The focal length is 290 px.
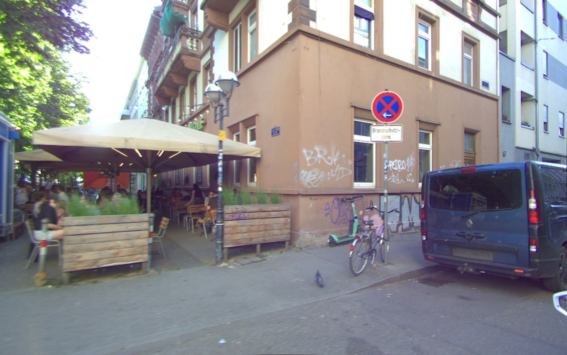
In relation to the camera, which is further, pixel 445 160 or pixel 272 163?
pixel 445 160

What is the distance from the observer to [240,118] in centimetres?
961

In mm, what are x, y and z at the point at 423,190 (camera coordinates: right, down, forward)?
(2621, 208, 5508)

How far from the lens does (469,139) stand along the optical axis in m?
11.9

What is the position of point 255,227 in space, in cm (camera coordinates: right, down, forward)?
(-67, 99, 631)

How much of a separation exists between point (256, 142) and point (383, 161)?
3.81m

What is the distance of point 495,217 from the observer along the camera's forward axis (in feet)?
14.6

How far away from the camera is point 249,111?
30.2 feet

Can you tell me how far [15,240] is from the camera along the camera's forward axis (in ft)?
24.5

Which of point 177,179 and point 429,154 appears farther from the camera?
point 177,179

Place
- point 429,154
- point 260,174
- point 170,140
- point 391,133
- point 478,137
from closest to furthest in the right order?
point 391,133
point 170,140
point 260,174
point 429,154
point 478,137

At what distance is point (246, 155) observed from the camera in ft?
29.8

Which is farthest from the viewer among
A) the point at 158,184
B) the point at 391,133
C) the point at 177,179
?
the point at 158,184

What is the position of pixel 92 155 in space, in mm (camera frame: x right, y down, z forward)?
(-7663, -929, 11554)

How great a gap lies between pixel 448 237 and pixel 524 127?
13.6 m

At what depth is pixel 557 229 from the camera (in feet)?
14.4

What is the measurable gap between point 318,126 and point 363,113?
1.74 m

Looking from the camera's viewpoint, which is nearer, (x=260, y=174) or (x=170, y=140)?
(x=170, y=140)

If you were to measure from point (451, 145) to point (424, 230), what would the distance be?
671 cm

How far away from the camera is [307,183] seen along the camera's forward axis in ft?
23.2

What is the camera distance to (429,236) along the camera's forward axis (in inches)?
209

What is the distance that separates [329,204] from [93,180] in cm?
2906

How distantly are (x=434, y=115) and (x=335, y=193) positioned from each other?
5273mm
